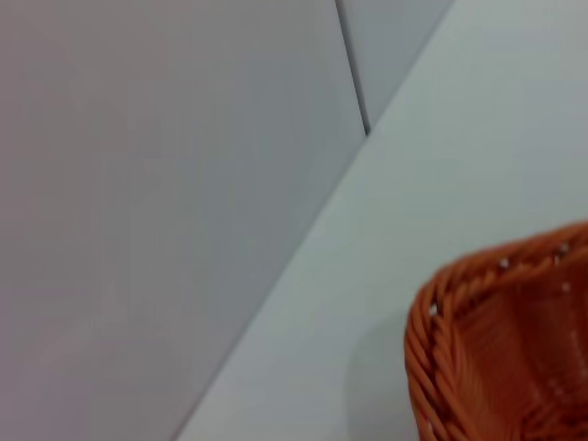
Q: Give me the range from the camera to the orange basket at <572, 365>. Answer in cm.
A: 28.1 cm
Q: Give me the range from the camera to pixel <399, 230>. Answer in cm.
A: 37.9 cm
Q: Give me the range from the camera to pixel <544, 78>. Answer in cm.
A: 41.3 cm
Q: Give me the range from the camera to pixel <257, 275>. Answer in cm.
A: 36.0 cm
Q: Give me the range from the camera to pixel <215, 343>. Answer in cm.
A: 34.7 cm
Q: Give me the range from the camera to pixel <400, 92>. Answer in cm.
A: 42.7 cm
